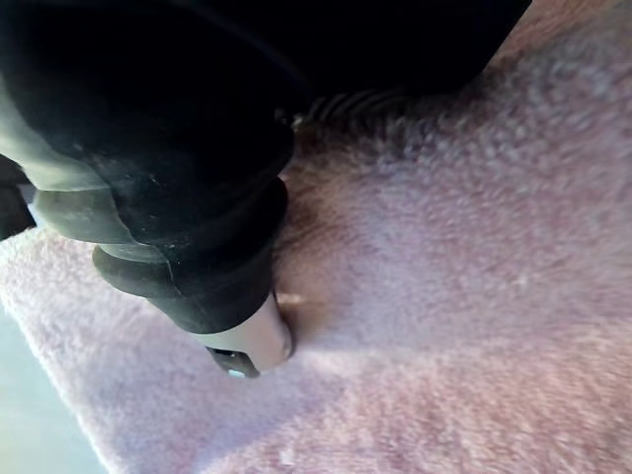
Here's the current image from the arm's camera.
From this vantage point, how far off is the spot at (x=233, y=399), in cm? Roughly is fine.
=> 12 cm.
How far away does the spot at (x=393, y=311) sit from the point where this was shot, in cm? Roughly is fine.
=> Close to 10 cm.
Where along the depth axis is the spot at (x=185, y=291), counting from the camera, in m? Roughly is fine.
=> Depth: 0.06 m.
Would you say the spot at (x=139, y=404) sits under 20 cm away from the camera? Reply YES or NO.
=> YES.
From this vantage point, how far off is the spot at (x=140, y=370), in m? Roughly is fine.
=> Close to 0.12 m.
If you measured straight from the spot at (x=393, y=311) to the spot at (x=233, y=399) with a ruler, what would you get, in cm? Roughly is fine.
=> It comes to 7 cm.
